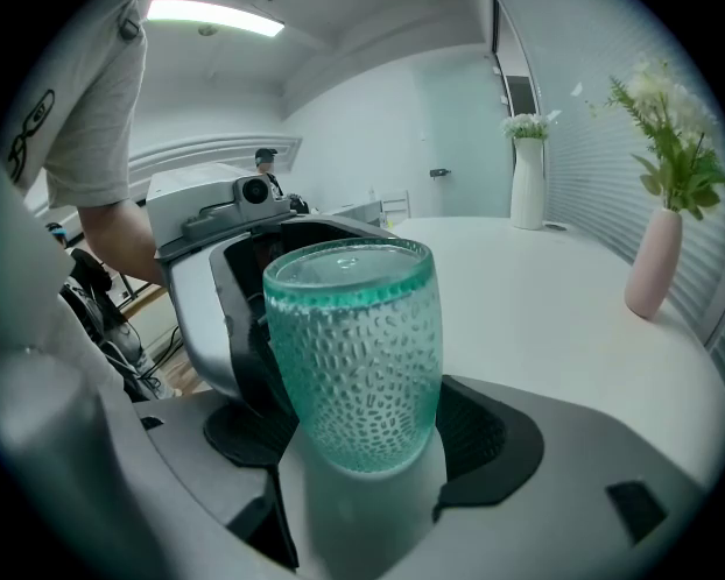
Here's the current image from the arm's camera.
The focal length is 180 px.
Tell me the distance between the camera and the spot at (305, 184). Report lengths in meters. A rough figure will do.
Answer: 2.6
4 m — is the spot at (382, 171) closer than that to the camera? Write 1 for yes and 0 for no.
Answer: 1
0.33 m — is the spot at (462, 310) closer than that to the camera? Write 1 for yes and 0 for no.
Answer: 1
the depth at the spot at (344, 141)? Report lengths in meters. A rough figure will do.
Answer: 1.9
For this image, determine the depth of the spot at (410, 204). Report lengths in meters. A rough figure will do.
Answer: 2.0
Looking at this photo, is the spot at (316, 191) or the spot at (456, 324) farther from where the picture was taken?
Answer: spot at (316, 191)
